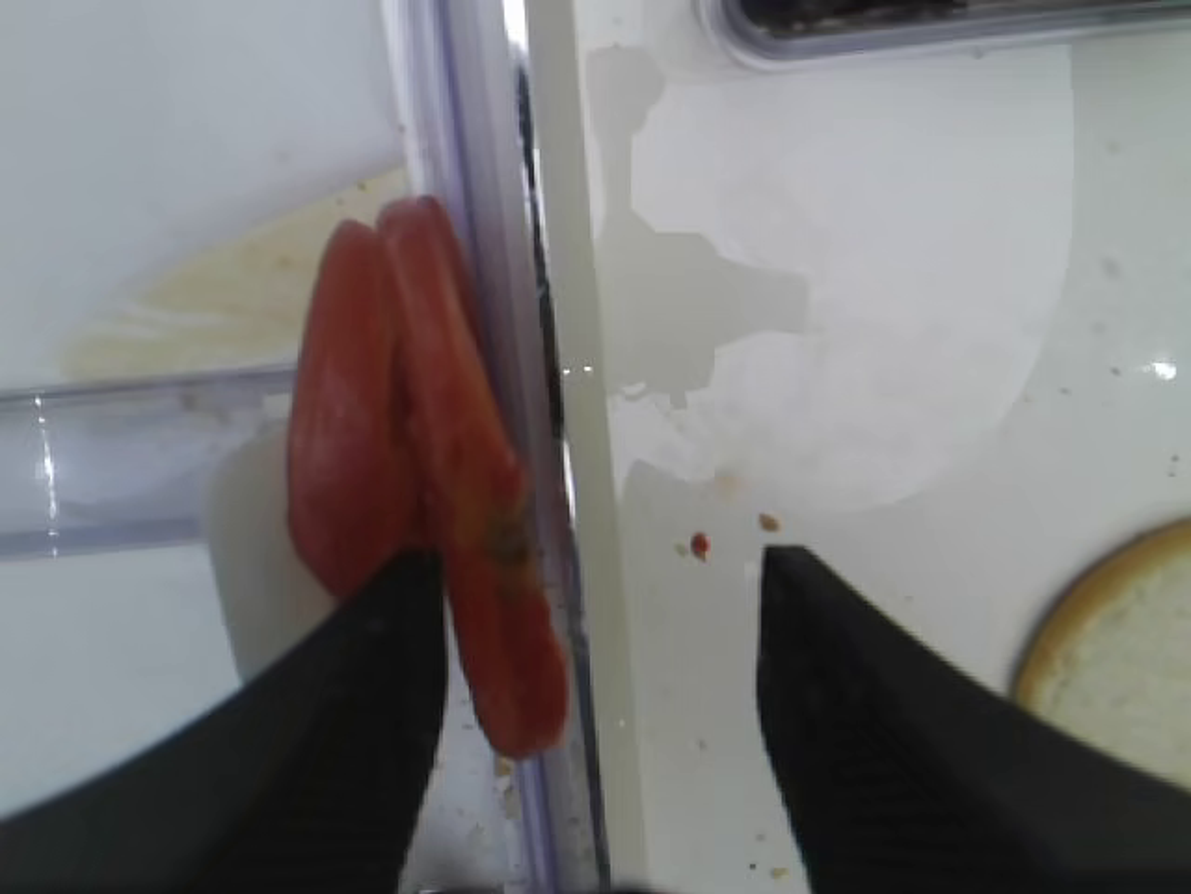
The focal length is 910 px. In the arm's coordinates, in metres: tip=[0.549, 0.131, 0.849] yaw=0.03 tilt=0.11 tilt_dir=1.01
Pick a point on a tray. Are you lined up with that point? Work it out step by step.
Tray: at (875, 354)
Going straight down, the gripper lands at: (580, 450)
Gap right in the image ~ 0.059 m
Gap up in the image ~ 0.019 m
Image right, in the arm's axes = (cos(yaw), sin(yaw)) = (cos(0.03), sin(0.03)) = (1.000, 0.030)
Image up, in the arm's axes = (-sin(yaw), cos(yaw)) = (-0.030, 1.000)
Move = gap right * image right + gap up * image up = 0.059 * (1.000, 0.030) + 0.019 * (-0.030, 1.000) = (0.058, 0.021) m
New position = tip + move = (0.549, 0.131) + (0.058, 0.021) = (0.607, 0.152) m
Length of the move = sqrt(0.058**2 + 0.021**2) = 0.062 m
Lined up (within 0.02 m)? 0.062 >= 0.02, so no
